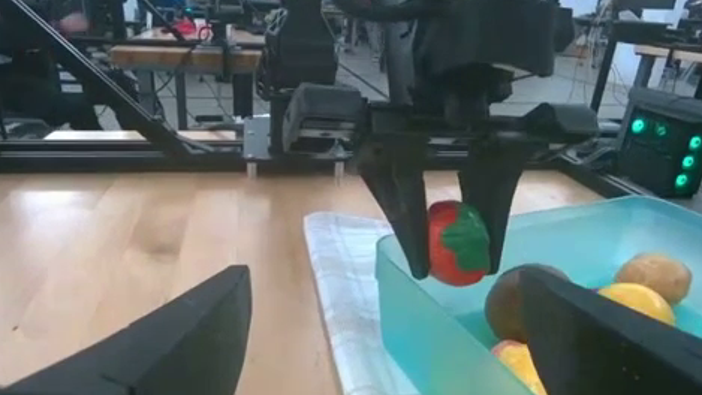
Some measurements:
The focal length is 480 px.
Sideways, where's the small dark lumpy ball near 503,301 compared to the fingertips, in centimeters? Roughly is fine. 9 right
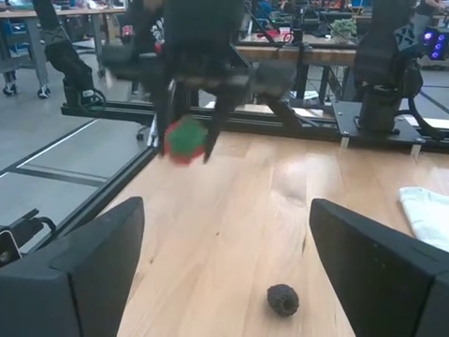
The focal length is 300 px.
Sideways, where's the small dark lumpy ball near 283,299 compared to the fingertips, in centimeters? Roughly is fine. 5 right
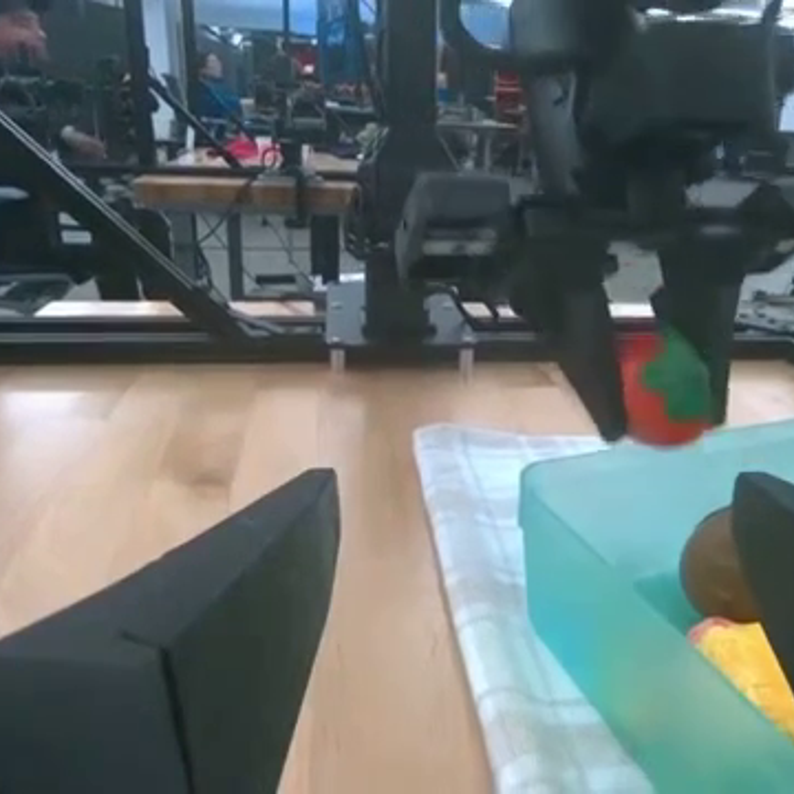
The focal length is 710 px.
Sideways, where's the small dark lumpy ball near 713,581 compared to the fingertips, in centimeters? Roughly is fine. 9 right
